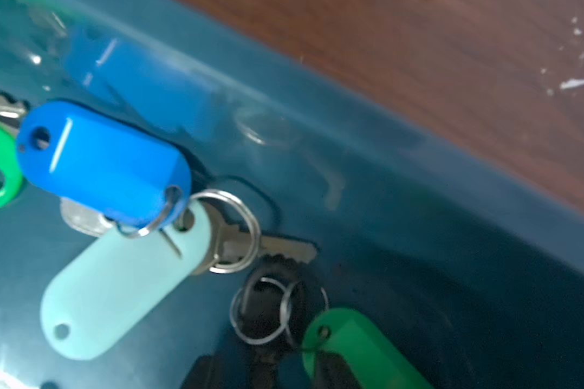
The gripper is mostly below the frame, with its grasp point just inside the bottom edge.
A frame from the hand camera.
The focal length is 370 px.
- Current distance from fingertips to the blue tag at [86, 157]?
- 67 mm
